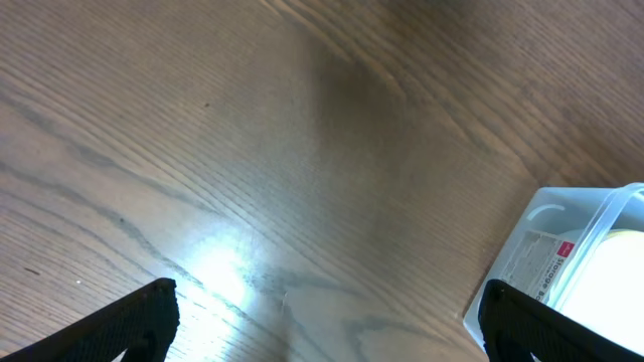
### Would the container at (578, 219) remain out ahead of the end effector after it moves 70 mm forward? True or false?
True.

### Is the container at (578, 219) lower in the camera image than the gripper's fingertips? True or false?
False.

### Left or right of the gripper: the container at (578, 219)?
That's right.

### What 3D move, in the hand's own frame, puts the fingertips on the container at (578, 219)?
Shift 203 mm right, 68 mm down and 148 mm forward.

